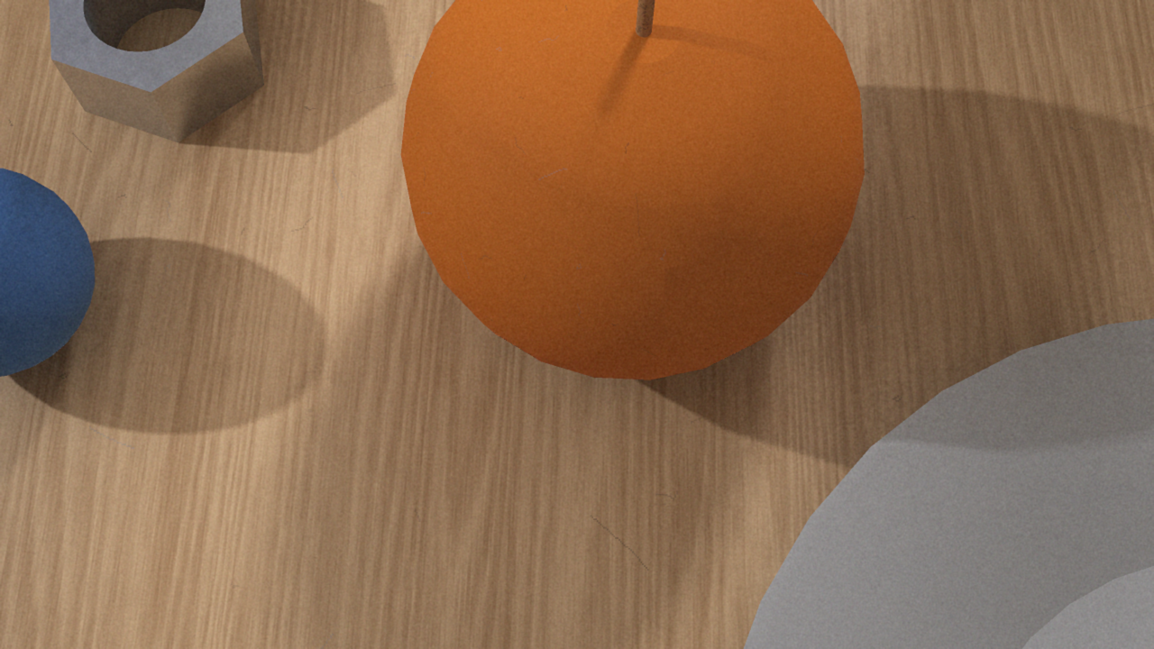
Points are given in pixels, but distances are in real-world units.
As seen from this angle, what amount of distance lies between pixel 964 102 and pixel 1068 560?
10.2 cm

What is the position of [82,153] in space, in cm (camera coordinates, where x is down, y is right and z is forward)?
(-3.6, -10.5, 28.0)

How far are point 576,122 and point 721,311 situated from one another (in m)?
0.039

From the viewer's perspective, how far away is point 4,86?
0.286m

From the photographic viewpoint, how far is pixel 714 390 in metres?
0.262

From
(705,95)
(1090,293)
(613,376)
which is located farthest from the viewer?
(1090,293)

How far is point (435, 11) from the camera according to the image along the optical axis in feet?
0.965

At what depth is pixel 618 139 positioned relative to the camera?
0.653ft

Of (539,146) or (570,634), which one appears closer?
(539,146)

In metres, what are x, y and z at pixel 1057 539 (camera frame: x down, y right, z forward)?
(0.040, 0.088, 0.243)

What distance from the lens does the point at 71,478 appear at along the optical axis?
0.254m

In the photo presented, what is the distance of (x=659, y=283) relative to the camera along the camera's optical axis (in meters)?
0.206

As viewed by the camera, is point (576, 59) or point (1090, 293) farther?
point (1090, 293)

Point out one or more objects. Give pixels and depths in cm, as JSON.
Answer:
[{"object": "nut", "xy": [162, 77], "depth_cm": 26.3}]

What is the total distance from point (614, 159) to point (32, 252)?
10.9 cm

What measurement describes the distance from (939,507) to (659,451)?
0.175 ft

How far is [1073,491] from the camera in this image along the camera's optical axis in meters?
0.244

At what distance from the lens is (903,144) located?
28.3 cm
